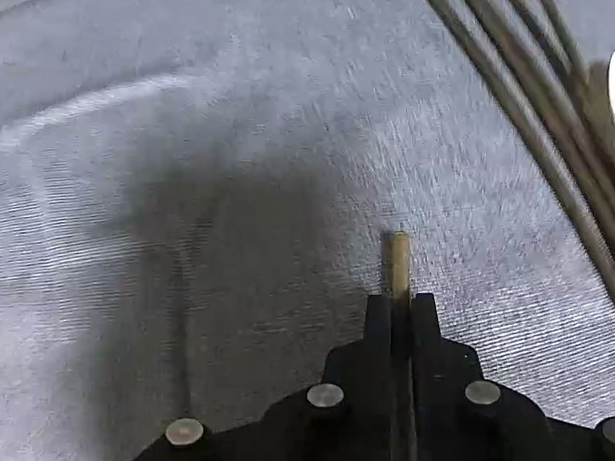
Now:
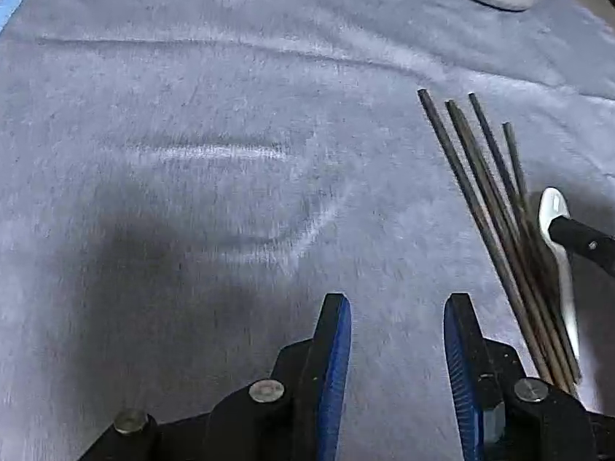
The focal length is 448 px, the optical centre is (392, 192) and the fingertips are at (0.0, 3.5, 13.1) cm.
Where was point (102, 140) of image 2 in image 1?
out of view
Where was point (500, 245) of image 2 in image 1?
[554, 147]
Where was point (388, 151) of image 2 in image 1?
[352, 37]
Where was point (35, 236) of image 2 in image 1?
out of view
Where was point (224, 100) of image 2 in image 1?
[113, 32]
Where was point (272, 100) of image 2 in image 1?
[177, 13]
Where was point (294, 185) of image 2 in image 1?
[202, 120]
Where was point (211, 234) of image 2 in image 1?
[93, 213]
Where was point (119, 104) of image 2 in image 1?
out of view
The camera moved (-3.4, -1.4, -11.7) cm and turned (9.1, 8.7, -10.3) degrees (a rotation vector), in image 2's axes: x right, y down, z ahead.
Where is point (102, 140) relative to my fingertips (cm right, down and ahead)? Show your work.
Same point in image 1: out of view, so can't triangulate
Depth ≈ 23.3 cm
Right of the camera ≈ -17.9 cm
Down from the camera ≈ -3.2 cm
Offset = (right, down, depth) − fingertips = (-17.9, -3.2, 23.3) − (0.0, 3.5, 13.1) = (-17.9, -6.7, 10.2) cm
Between the fingers? no
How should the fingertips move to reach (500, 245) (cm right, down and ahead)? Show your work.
Same point in image 1: (554, 147)
Lens distortion: too large to triangulate
Depth ≈ 29.7 cm
Right of the camera ≈ 7.3 cm
Down from the camera ≈ 3.6 cm
Offset = (right, down, depth) − fingertips = (7.3, 3.6, 29.7) − (0.0, 3.5, 13.1) = (7.3, 0.1, 16.6) cm
Between the fingers? no
